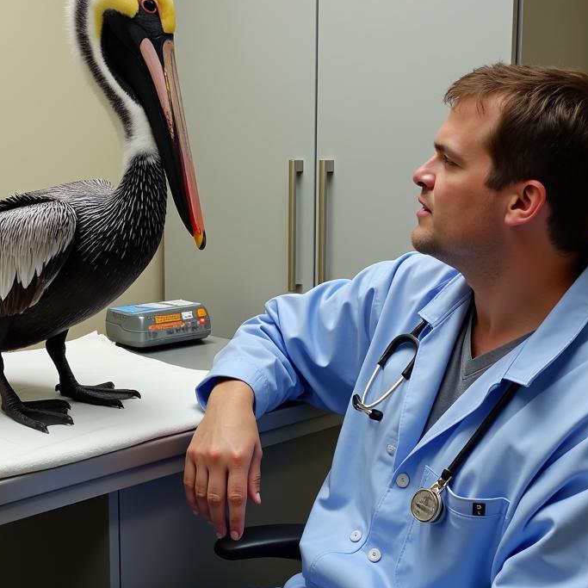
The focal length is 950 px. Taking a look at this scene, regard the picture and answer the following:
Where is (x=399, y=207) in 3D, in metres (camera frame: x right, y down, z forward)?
(0.26, -0.21, 2.35)

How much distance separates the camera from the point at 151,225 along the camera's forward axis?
4.68 feet

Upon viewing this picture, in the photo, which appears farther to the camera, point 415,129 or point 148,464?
point 415,129

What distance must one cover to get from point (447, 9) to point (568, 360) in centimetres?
126

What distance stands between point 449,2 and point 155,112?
1032mm

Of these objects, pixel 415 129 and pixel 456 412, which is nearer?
pixel 456 412

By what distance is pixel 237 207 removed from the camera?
8.75ft

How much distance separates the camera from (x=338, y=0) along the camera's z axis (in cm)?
239

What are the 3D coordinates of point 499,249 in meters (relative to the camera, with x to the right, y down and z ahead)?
(0.28, -0.06, 1.29)

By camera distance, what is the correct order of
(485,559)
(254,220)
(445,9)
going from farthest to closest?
(254,220)
(445,9)
(485,559)

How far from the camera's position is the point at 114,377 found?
173 cm

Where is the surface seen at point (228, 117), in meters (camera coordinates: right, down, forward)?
(-0.18, -0.49, 2.65)

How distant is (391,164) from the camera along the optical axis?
7.71 feet

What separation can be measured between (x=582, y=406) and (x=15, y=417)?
82cm

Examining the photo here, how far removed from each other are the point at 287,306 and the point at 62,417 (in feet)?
1.46

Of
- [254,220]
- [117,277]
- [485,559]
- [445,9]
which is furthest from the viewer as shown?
[254,220]

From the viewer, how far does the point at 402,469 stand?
129 cm

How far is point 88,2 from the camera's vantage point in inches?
55.8

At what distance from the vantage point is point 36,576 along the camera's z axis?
1.65m

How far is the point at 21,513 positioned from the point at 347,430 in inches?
19.3

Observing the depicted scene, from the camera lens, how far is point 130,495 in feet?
4.96

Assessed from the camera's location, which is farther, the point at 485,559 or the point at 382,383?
the point at 382,383

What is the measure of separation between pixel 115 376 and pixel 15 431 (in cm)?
37
